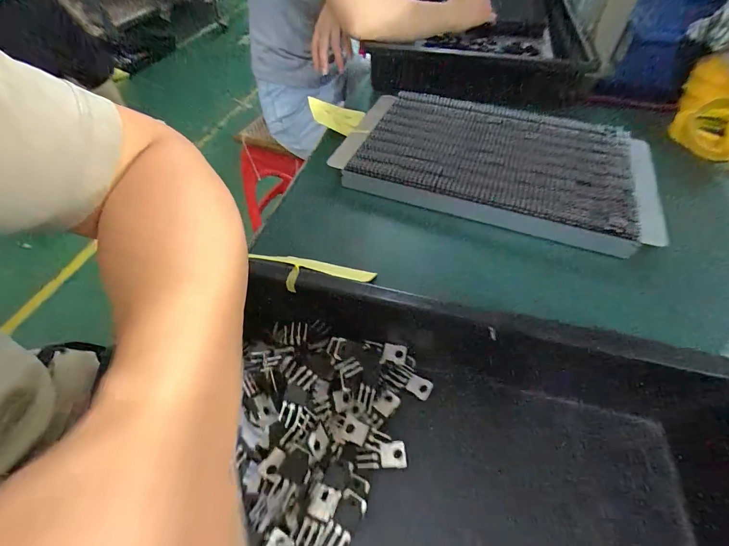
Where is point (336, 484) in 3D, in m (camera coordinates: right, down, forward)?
(-0.018, 0.138, 0.229)

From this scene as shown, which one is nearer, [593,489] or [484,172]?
[593,489]

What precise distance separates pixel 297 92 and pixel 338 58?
0.114m

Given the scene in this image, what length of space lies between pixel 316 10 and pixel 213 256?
677 mm

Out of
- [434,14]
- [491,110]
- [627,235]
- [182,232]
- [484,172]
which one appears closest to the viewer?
[182,232]

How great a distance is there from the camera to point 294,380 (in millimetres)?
246

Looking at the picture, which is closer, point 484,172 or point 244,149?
point 484,172

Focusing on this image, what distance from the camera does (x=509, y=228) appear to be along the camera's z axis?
402 millimetres

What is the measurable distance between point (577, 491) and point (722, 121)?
0.600m

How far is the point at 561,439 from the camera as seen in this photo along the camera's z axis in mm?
250

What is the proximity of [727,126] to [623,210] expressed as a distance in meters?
0.297

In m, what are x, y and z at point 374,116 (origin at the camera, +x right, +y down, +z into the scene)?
(0.016, -0.238, 0.530)

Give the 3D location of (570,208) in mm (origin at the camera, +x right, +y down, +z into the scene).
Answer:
(223, -70, 378)

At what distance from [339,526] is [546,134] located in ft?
1.683

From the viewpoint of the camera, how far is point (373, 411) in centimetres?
25.7

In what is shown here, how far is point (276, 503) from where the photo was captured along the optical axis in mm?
215

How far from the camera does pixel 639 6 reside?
0.632 metres

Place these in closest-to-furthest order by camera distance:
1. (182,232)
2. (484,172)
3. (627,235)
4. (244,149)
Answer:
(182,232)
(627,235)
(484,172)
(244,149)

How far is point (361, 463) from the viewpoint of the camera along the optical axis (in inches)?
9.50

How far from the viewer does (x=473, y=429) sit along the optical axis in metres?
0.260

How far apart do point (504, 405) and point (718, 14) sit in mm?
710

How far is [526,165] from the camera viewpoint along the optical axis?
44.2 cm

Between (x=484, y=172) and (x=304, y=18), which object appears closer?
(x=484, y=172)
